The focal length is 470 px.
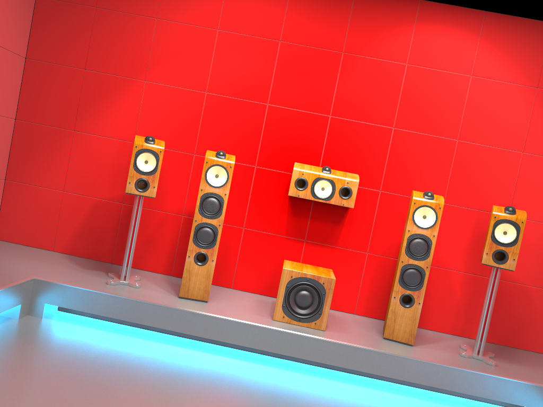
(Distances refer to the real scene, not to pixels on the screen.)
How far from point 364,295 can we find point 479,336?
0.88 m

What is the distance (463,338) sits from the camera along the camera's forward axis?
3644 mm

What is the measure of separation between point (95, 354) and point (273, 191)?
175 centimetres

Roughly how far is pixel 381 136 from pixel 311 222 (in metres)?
0.86

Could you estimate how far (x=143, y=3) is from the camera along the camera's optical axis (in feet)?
12.2

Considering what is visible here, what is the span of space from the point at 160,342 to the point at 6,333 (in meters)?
0.90

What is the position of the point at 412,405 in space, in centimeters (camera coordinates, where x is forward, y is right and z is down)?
(283, 85, 122)

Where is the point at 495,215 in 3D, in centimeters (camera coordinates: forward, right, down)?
(313, 149, 8)

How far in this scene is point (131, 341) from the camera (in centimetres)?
297

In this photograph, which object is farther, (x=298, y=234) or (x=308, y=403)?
(x=298, y=234)

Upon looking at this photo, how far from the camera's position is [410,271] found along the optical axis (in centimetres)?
317

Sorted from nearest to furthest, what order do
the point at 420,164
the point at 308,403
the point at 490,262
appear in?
the point at 308,403
the point at 490,262
the point at 420,164

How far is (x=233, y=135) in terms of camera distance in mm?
3730

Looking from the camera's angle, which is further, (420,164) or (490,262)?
(420,164)

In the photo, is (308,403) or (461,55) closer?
(308,403)

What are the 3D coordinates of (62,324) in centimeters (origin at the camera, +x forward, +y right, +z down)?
(303, -134, 78)

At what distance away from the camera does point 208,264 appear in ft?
10.6

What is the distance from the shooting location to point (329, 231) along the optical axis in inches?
146

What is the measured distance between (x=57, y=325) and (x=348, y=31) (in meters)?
2.96

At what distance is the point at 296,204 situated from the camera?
3.72 m

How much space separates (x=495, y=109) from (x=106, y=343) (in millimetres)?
3229

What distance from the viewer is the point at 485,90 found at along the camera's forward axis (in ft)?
11.8

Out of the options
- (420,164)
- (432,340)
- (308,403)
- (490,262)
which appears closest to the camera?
(308,403)
